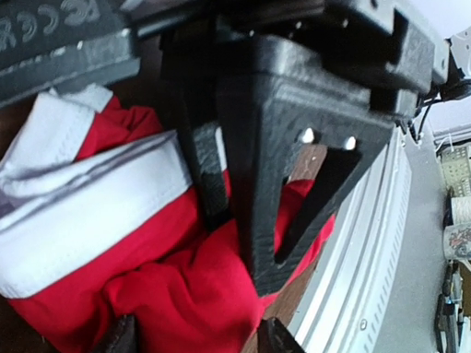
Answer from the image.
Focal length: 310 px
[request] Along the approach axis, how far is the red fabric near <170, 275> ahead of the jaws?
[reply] Approx. 0.013 metres.
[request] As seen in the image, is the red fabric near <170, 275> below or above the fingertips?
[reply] Above.
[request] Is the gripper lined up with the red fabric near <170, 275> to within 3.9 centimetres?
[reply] yep
